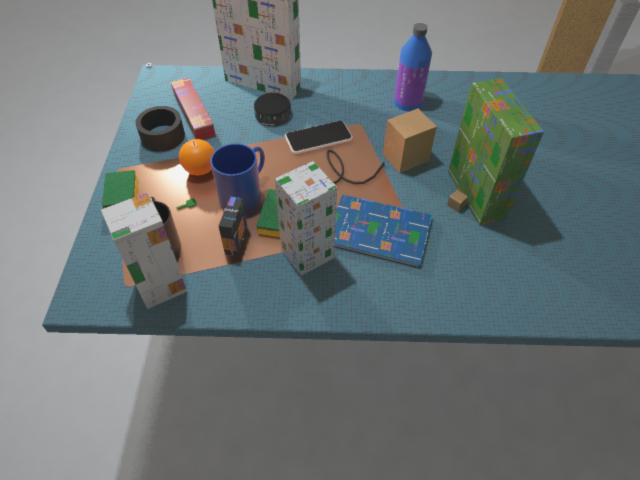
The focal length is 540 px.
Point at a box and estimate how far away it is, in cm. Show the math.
Pixel: (409, 140)
Opposite edges: (383, 150), (435, 130)
Size in pixels = √((435 − 383)² + (150 − 130)²) = 56 px
True size ≈ 11.9 cm
Depth = focal length × true size / size in pixels = 540 × 11.9 / 56 = 114.8 cm
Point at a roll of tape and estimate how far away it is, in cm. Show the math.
Pixel: (159, 120)
Opposite edges: (139, 134), (182, 123)
Size in pixels = √((182 − 139)² + (134 − 123)²) = 44 px
True size ≈ 9.5 cm
Depth = focal length × true size / size in pixels = 540 × 9.5 / 44 = 116.6 cm
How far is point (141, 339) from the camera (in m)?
1.703
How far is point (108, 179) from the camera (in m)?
1.086
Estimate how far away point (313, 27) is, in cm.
281.0
